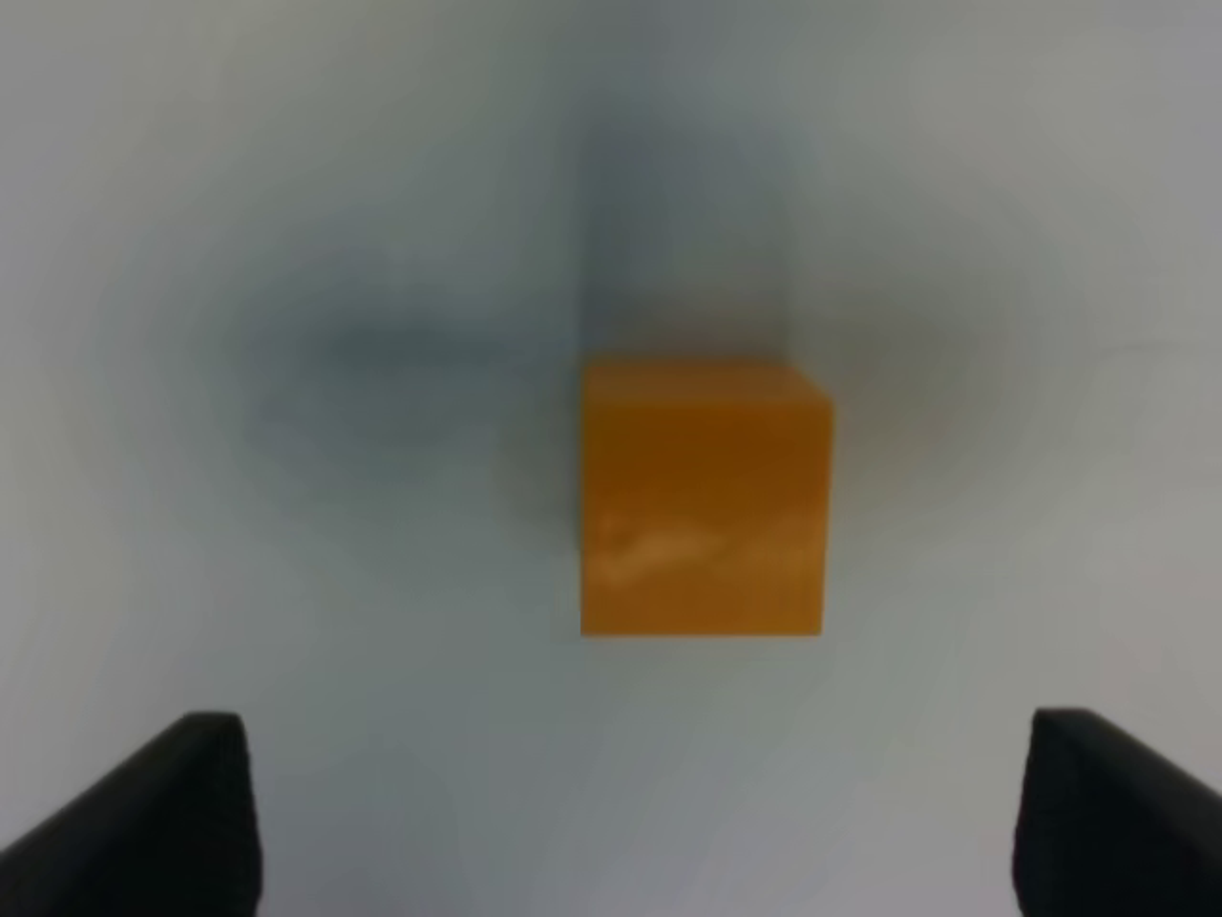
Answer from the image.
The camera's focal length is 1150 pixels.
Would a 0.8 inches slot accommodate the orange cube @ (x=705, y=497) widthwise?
No.

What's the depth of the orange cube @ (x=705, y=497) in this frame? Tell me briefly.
From where the picture was taken, the orange cube @ (x=705, y=497) is about 18.3 centimeters away.

